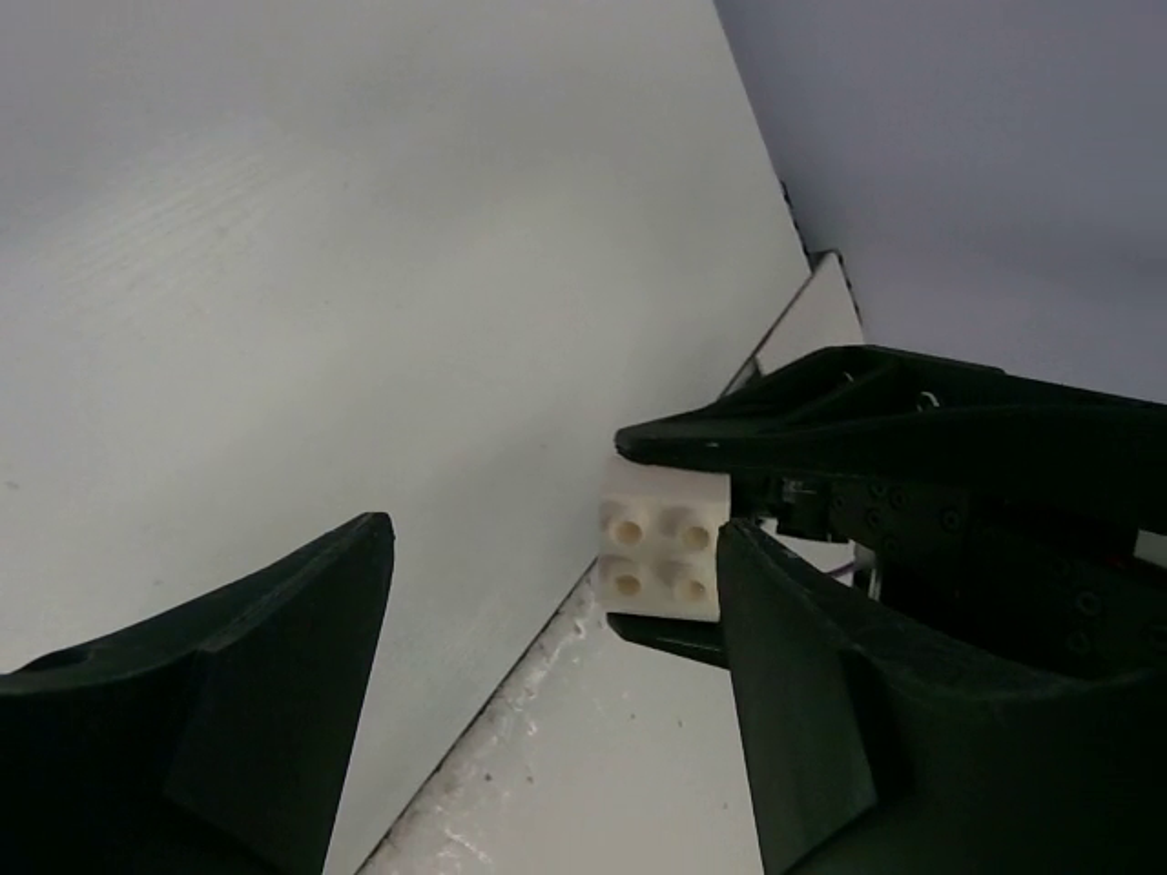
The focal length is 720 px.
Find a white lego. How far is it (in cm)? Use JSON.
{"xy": [662, 514], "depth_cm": 17.1}
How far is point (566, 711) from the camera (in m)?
0.489
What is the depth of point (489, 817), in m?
0.445
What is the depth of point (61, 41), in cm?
28.3
